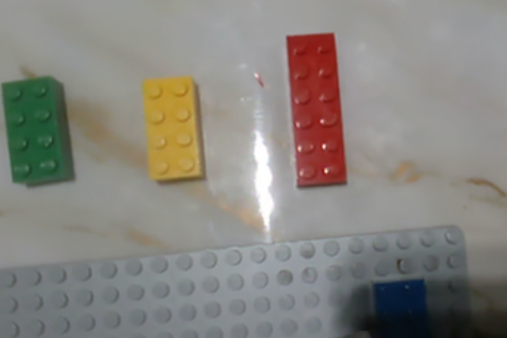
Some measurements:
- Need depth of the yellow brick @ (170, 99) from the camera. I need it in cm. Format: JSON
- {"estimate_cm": 21}
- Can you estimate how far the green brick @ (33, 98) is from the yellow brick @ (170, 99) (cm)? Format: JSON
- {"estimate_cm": 4}
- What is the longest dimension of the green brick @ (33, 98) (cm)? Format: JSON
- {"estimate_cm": 3}
